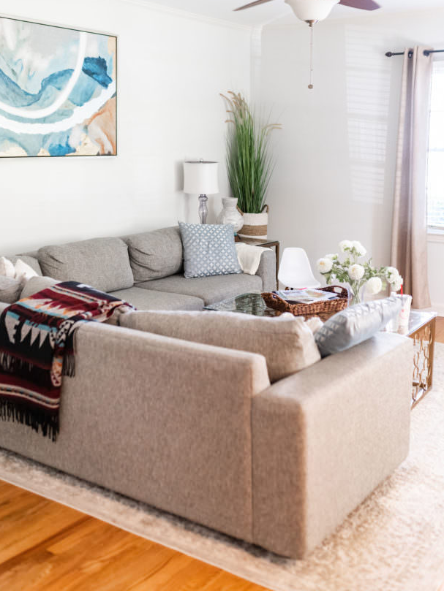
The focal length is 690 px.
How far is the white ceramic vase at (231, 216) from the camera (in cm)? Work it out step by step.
Edge pixels: (235, 197), (235, 235)
Physical size: about 32.5 cm
Apparent size = 235 - 197 = 38 px
Depth = focal length * physical size / apparent size = 690 * 32.5 / 38 = 590.1 cm
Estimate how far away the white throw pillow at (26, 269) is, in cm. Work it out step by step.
Edge pixels: (15, 261), (38, 277)
Physical size: about 15.8 cm
Apparent size = sqrt((38 - 15)^2 + (277 - 261)^2) = 28 px
Depth = focal length * physical size / apparent size = 690 * 15.8 / 28 = 389.4 cm
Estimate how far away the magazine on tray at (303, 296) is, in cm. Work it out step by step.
Edge pixels: (277, 295), (339, 295)
Physical size: about 35.0 cm
Apparent size = 339 - 277 = 62 px
Depth = focal length * physical size / apparent size = 690 * 35.0 / 62 = 389.5 cm
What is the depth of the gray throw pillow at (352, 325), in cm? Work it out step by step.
Edge pixels: (315, 343), (401, 300)
Physical size: about 36.2 cm
Apparent size = sqrt((401 - 315)^2 + (343 - 300)^2) = 96 px
Depth = focal length * physical size / apparent size = 690 * 36.2 / 96 = 260.2 cm
